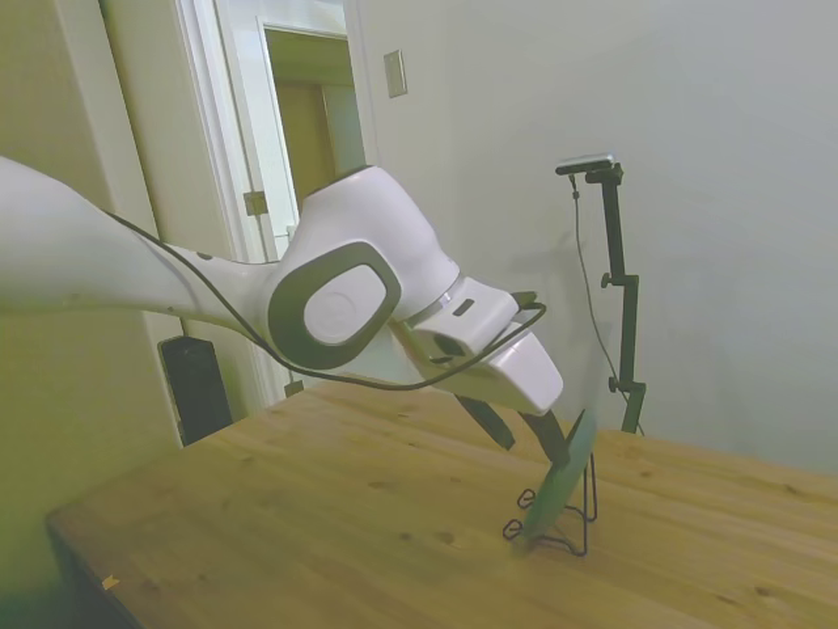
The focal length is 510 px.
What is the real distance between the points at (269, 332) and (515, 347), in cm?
20.0
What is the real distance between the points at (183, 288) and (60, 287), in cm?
11.5
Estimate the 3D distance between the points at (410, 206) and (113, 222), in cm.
23.5
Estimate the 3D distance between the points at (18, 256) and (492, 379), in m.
0.35
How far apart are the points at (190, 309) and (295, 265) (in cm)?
12.9
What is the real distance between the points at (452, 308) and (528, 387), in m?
0.09
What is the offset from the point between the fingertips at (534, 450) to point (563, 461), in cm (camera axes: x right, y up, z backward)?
1.9, 0.0, 4.4
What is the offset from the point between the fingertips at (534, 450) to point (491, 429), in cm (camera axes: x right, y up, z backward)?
-4.4, 1.8, -2.2
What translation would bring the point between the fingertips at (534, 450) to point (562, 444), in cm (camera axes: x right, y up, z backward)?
1.6, 1.8, 4.9
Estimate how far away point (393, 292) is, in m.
0.42
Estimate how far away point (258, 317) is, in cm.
43.1
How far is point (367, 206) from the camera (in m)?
0.42
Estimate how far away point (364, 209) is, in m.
0.42
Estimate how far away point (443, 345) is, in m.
0.44
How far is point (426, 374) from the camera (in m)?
0.58
